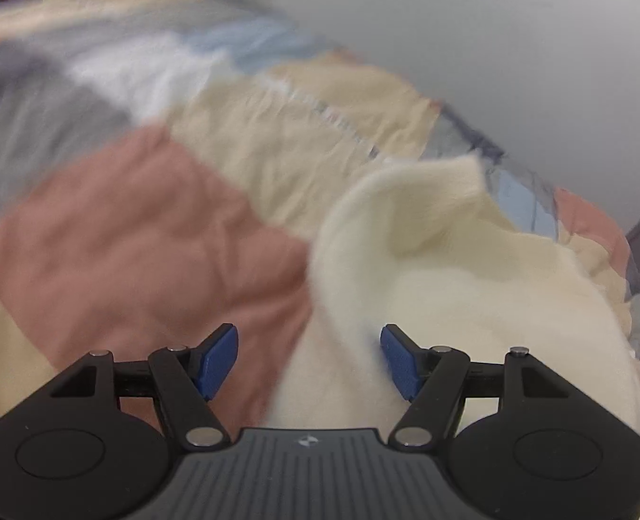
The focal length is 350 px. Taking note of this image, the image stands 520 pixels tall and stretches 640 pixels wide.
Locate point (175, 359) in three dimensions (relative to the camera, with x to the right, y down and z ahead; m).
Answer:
(-0.041, 0.029, 0.092)

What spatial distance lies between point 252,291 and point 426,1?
5.003 feet

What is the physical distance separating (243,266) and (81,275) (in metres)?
0.11

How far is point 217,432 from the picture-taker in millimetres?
62

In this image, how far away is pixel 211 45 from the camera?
41.3 cm

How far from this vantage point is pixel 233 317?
0.21 metres

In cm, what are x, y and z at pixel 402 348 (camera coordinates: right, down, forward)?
(2.8, 3.1, 11.8)

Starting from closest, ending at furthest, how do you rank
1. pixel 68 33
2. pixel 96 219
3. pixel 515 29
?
pixel 96 219
pixel 68 33
pixel 515 29

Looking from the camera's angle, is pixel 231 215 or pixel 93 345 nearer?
pixel 93 345

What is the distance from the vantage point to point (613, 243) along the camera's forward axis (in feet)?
1.62

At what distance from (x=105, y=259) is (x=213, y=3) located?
640 mm

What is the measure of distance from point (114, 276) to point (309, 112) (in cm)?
30.3

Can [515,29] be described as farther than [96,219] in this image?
Yes

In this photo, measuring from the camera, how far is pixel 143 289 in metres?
0.18

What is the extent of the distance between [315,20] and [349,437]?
1.75 metres

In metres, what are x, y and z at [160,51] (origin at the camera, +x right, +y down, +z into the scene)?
(-0.200, -0.260, 0.356)

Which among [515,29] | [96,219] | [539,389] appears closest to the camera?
[539,389]

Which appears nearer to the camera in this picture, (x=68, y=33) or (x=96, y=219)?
(x=96, y=219)

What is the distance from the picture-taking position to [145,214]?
0.21 meters

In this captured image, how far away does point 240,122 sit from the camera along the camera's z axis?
1.074ft

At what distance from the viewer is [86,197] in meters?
0.20

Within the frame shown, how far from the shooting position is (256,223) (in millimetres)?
266
